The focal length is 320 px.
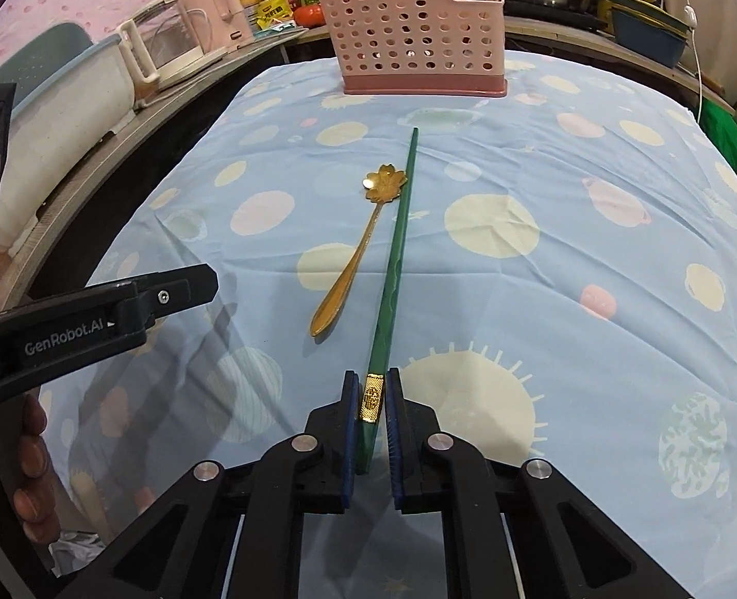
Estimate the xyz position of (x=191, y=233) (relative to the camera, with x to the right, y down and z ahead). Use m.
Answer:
(-0.136, -0.051, 0.215)

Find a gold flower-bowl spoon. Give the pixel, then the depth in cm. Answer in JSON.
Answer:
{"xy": [361, 250], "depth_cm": 16.8}

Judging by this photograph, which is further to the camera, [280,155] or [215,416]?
[280,155]

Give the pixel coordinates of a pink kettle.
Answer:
(212,23)

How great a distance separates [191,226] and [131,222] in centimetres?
12.5

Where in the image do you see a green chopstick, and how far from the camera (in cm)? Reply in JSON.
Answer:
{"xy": [397, 255], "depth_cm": 15.9}

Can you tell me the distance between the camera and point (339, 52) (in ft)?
0.888

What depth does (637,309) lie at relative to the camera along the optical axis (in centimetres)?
11.4

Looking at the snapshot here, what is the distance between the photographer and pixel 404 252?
161mm

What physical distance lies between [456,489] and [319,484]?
32 millimetres

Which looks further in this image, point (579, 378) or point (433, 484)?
point (579, 378)

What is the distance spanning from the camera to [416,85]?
0.274 m

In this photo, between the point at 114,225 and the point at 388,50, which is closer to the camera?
the point at 388,50

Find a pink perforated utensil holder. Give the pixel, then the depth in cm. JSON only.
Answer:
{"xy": [417, 33], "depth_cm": 22.3}

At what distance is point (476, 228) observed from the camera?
0.526 feet

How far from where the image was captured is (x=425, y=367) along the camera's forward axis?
12.6 centimetres

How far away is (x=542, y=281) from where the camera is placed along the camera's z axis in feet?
0.442

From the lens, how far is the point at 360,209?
187 millimetres

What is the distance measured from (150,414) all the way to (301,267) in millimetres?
120

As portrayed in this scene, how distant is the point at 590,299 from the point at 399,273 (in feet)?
0.310

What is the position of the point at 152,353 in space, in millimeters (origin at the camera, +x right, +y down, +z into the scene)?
(-131, 32, 160)
